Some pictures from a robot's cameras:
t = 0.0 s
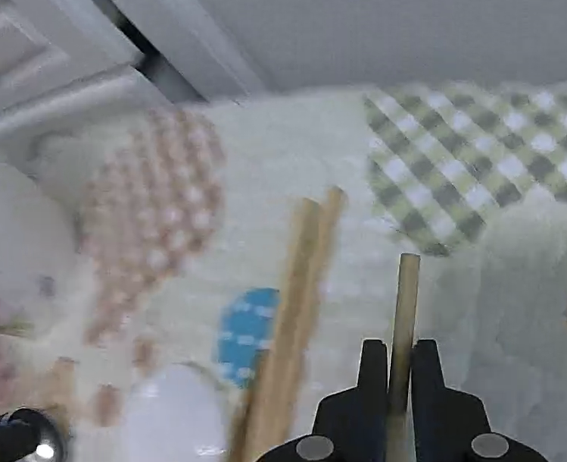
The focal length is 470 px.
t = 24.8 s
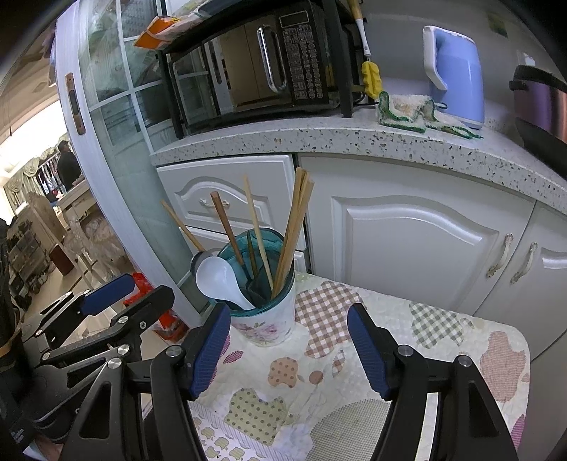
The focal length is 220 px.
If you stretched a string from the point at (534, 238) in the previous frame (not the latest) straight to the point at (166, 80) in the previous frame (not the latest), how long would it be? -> 0.361 metres or so.
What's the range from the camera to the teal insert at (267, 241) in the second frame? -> It's 0.307 metres away.
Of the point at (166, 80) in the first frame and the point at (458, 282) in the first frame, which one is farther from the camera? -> That's the point at (166, 80) in the first frame.
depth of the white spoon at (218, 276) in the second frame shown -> 0.275 metres, roughly.
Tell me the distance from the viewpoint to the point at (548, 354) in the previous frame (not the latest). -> Depth: 0.128 metres.
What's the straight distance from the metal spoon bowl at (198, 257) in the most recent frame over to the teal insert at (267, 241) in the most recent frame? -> I'd say 0.098 metres.
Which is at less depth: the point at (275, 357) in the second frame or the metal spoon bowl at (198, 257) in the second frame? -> It's the metal spoon bowl at (198, 257) in the second frame.
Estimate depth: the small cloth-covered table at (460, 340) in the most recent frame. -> Around 0.247 metres.
